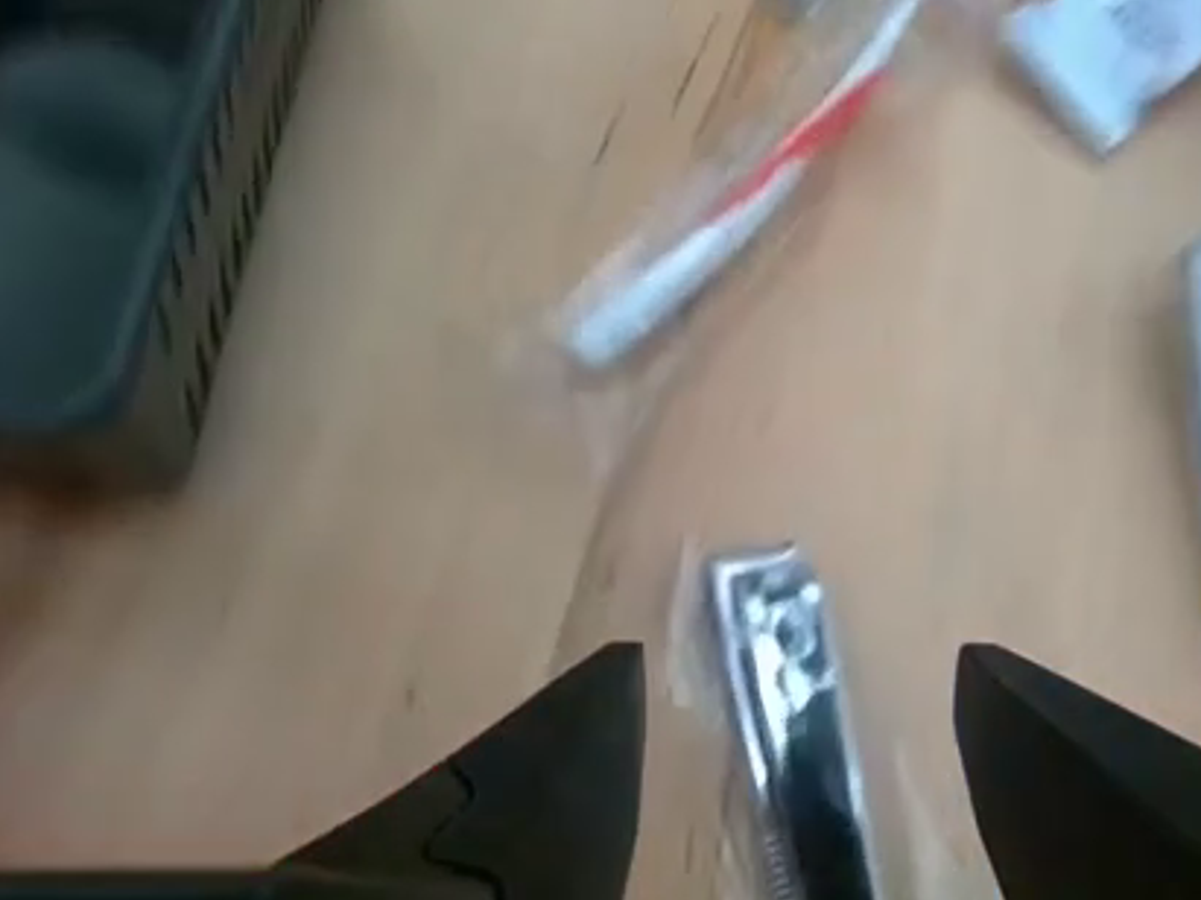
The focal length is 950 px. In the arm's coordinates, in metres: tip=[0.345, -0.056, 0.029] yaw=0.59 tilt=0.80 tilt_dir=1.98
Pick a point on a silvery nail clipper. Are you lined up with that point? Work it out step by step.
Silvery nail clipper: pixel (793, 790)
Going straight down, the gripper lands at: (745, 757)
Gap right in the image ~ 0.007 m
Gap up in the image ~ -0.005 m
Image right, in the arm's axes = (cos(yaw), sin(yaw)) = (cos(0.59), sin(0.59)) = (0.831, 0.556)
Image up, in the arm's axes = (-sin(yaw), cos(yaw)) = (-0.556, 0.831)
Move = gap right * image right + gap up * image up = 0.007 * (0.831, 0.556) + (-0.005) * (-0.556, 0.831) = (0.009, 0.000) m
Goal = tip + move = (0.345, -0.056) + (0.009, 0.000) = (0.354, -0.056) m
Length of the move = sqrt(0.009**2 + 0.000**2) = 0.009 m
Lined up (within 0.02 m)? 0.009 < 0.02, so yes
